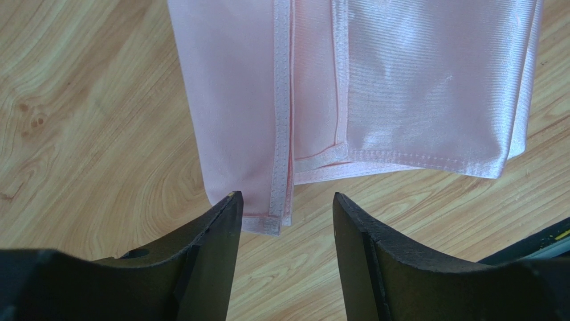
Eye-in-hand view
The distance separating the point at (209,47) and the napkin at (401,80) is roughly ten centimetres.
Between the point at (155,78) and the point at (250,51), the lens is nearest to the point at (250,51).
From where the picture was taken, the napkin at (401,80) is about fifteen centimetres away.
The camera is separated from the point at (238,115) by fifteen centimetres.
The point at (24,195) is farther from the camera than the point at (240,55) by seven centimetres.
From where the picture was taken, the point at (416,191) is about nineteen centimetres away.
